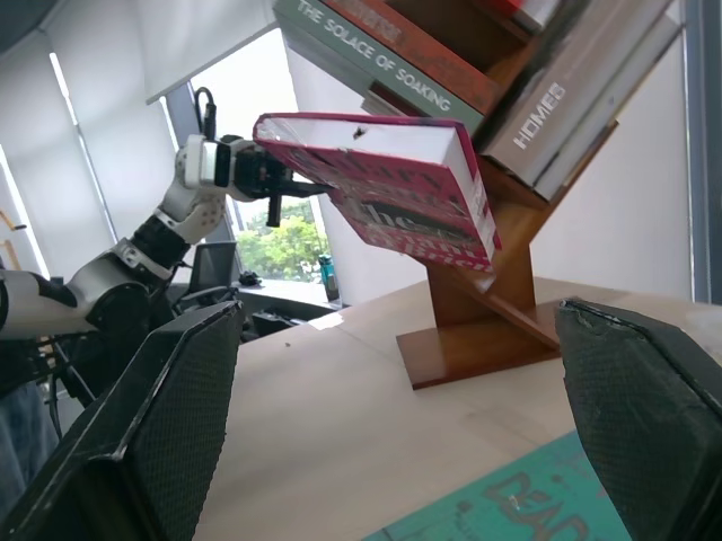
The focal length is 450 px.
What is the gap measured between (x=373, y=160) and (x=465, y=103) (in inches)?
6.45

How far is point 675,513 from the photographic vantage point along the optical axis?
6.2 centimetres

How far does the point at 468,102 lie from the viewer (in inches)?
17.06

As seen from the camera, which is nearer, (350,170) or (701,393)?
(701,393)

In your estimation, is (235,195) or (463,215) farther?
(235,195)

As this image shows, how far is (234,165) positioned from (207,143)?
34 millimetres

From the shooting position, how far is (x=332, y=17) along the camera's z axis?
0.43 m

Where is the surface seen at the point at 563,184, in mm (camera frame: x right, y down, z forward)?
(217, -90, 465)

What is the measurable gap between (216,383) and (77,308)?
462 mm

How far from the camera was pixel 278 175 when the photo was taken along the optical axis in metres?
0.47

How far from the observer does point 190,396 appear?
71mm

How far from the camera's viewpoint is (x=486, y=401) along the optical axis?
1.513ft

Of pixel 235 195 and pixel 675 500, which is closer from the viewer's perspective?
pixel 675 500

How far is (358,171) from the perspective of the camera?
36.8 cm

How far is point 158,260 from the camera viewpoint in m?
0.50

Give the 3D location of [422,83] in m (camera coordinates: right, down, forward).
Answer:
(0.065, -0.181, 0.432)

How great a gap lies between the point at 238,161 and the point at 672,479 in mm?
457

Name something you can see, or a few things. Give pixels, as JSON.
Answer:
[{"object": "tall window", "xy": [281, 242]}]
